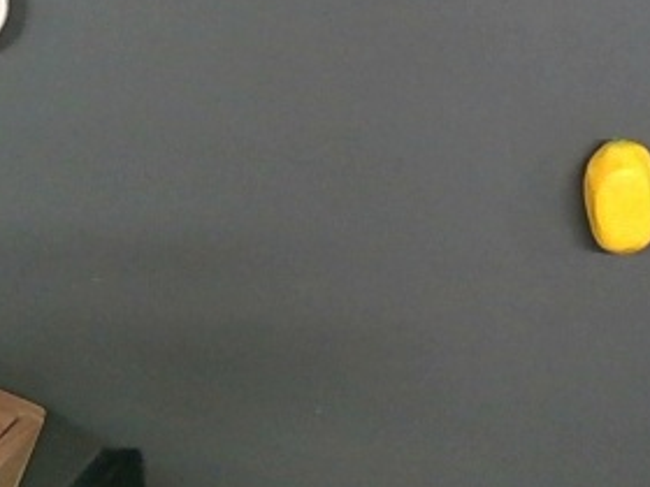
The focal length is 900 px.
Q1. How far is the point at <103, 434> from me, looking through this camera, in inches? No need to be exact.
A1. The z-distance from the camera to the point at <103, 434> is 28 inches.

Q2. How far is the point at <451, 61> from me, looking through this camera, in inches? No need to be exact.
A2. The z-distance from the camera to the point at <451, 61> is 24 inches.

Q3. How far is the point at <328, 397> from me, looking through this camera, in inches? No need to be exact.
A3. The z-distance from the camera to the point at <328, 397> is 27 inches.

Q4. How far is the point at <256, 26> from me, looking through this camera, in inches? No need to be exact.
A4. The z-distance from the camera to the point at <256, 26> is 24 inches.

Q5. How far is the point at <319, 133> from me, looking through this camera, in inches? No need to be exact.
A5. The z-distance from the camera to the point at <319, 133> is 25 inches.

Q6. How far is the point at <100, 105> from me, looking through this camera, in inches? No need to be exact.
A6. The z-distance from the camera to the point at <100, 105> is 25 inches.

